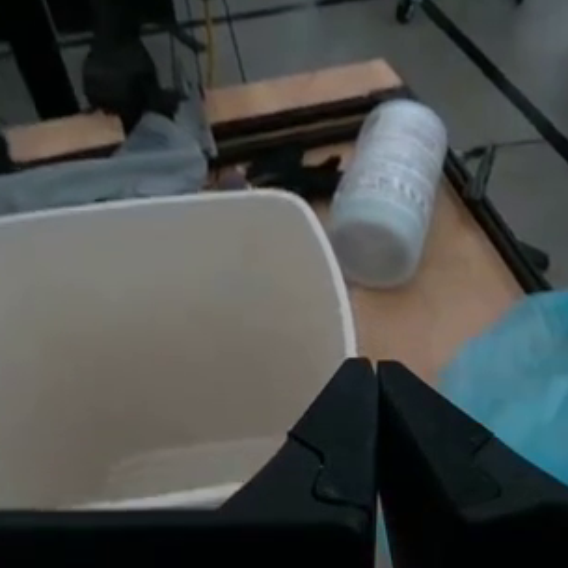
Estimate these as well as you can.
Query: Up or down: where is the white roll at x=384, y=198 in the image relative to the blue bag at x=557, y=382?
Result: Up.
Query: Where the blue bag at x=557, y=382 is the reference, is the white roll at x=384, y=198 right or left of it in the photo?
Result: Left.
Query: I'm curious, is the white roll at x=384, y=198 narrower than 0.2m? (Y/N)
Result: Y.
